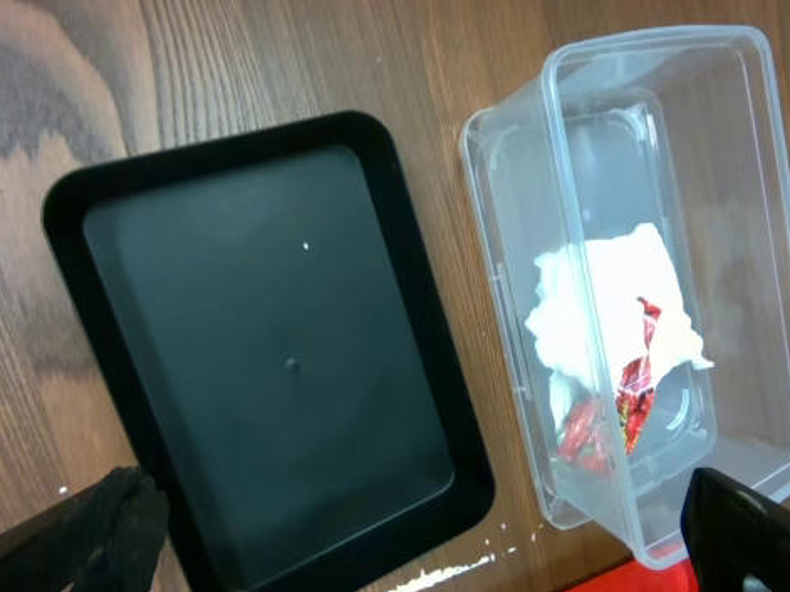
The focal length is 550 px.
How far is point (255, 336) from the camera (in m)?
0.331
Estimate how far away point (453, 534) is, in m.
0.347
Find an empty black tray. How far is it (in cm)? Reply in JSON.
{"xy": [274, 337], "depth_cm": 33.5}
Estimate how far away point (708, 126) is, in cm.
39.9
